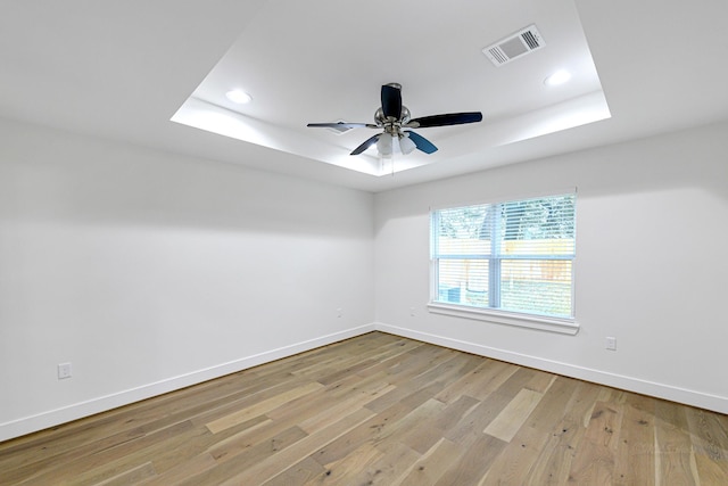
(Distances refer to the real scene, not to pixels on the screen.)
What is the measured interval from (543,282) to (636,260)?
90 cm

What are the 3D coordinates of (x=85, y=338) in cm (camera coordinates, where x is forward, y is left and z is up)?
(271, 241, -83)

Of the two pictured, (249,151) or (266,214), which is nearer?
(249,151)

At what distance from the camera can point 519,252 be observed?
12.7ft

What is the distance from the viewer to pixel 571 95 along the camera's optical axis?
270 centimetres

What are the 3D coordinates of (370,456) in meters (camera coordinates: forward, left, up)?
(2.15, -0.04, -1.47)

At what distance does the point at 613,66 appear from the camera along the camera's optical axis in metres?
1.86

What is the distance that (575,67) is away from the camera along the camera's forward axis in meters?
2.30

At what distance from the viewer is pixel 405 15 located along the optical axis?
178 cm

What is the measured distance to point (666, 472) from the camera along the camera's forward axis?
197 centimetres

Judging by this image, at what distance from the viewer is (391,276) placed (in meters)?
5.21

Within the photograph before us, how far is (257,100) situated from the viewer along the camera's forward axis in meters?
2.75

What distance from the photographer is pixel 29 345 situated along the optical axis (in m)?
2.47

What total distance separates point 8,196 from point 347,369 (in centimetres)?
342

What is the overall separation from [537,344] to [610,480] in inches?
73.3

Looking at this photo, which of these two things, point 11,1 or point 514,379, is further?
point 514,379

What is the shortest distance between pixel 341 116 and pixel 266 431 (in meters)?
2.85

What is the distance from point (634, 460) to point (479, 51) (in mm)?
2929

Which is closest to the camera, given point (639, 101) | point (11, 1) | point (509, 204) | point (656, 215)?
point (11, 1)

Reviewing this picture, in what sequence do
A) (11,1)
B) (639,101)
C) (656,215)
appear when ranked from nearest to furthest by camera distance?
(11,1) → (639,101) → (656,215)

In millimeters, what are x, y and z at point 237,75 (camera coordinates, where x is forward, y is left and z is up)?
(2375, 965, 1272)

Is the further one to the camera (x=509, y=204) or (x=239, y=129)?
(x=509, y=204)

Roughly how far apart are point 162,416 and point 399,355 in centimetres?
267
